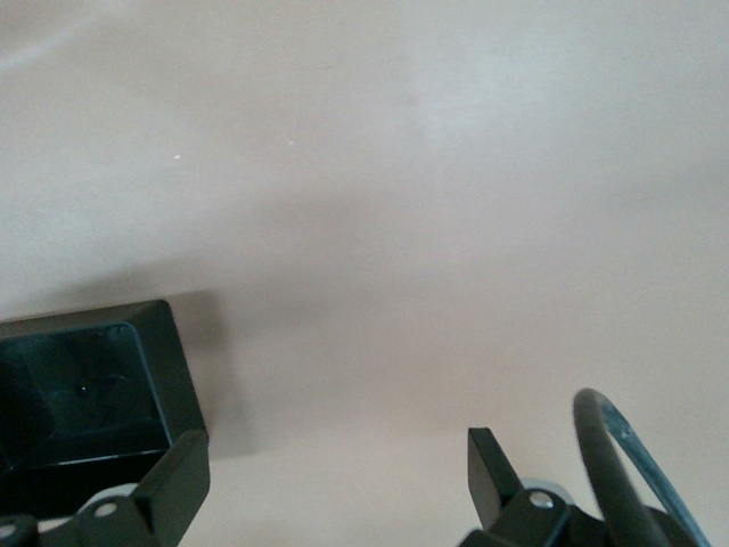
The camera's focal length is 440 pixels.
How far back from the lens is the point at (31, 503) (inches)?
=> 22.9 in.
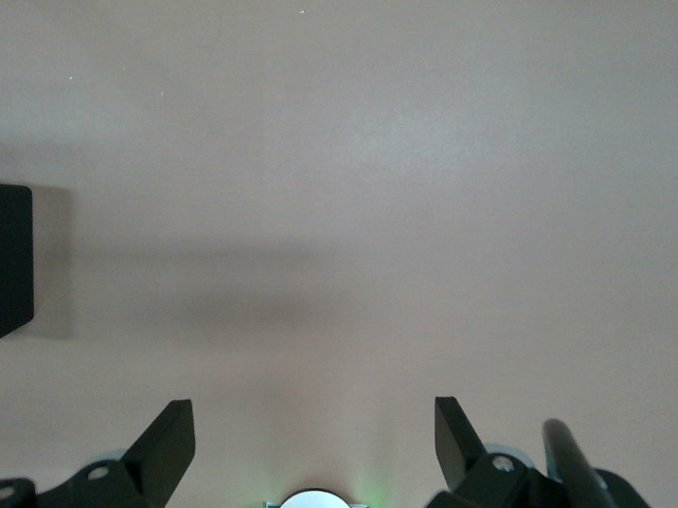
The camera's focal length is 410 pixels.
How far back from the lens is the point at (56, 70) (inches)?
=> 24.1 in.
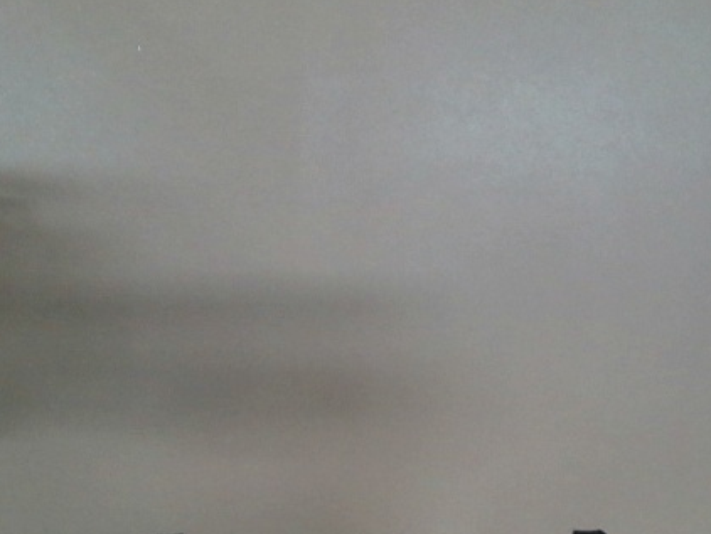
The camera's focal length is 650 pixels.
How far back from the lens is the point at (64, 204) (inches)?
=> 26.9 in.
